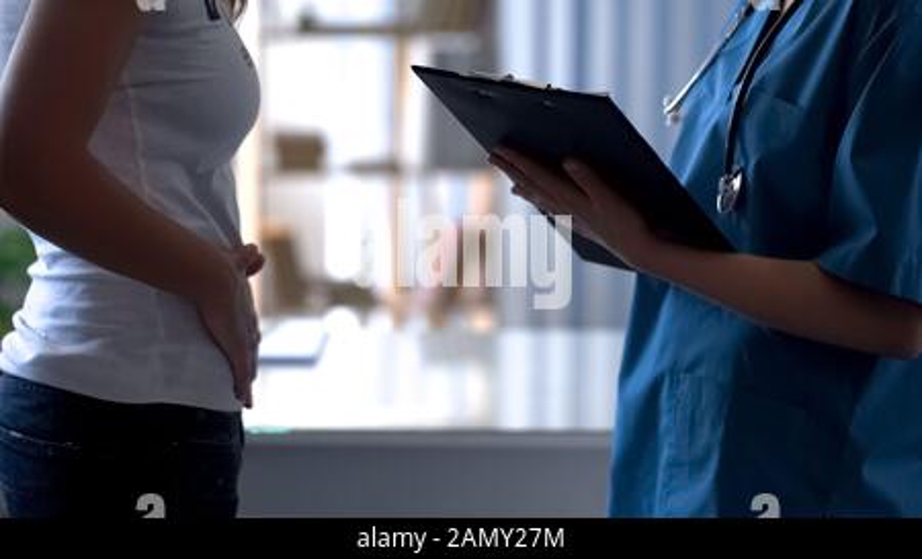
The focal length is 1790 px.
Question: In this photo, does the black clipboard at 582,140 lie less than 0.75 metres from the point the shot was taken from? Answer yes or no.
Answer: No

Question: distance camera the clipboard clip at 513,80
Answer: Roughly 1.77 metres from the viewpoint.

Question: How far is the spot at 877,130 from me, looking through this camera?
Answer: Depth: 1.81 metres.

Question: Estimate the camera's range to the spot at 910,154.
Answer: Around 1.82 metres.

